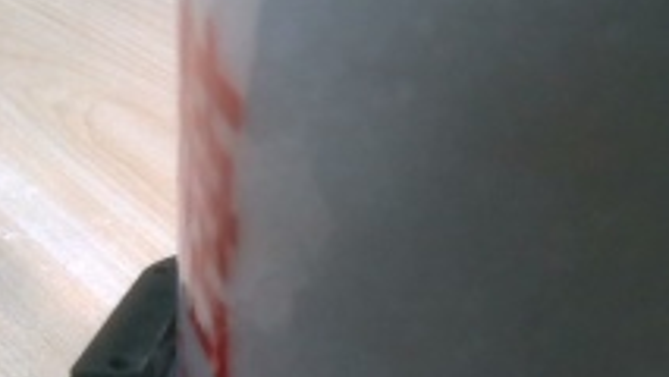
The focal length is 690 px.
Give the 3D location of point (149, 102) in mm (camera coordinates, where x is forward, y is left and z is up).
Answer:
(299, 80, 37)

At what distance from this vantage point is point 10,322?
0.609 feet

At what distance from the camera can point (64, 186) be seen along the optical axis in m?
0.241

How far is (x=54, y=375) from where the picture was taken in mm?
171

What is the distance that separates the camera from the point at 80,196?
9.33 inches

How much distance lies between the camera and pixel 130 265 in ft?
0.689

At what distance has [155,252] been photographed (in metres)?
0.217

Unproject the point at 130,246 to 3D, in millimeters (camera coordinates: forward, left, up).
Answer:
(218, 66, -19)

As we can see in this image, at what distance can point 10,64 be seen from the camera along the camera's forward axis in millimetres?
314

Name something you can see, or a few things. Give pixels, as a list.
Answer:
- pouch (607, 252)

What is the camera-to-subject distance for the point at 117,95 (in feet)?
0.984
